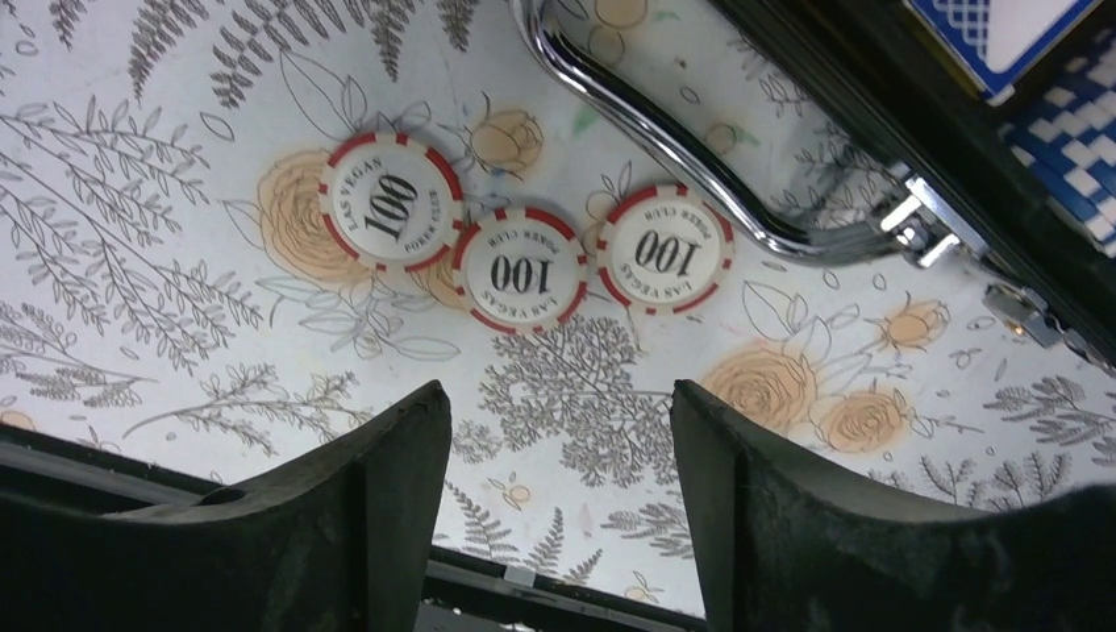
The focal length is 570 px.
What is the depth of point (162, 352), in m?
0.182
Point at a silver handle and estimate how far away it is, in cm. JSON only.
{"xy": [850, 244], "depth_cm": 14.6}
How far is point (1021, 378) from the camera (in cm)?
19.2
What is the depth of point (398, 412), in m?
0.117
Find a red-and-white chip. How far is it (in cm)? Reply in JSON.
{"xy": [521, 262], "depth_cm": 16.8}
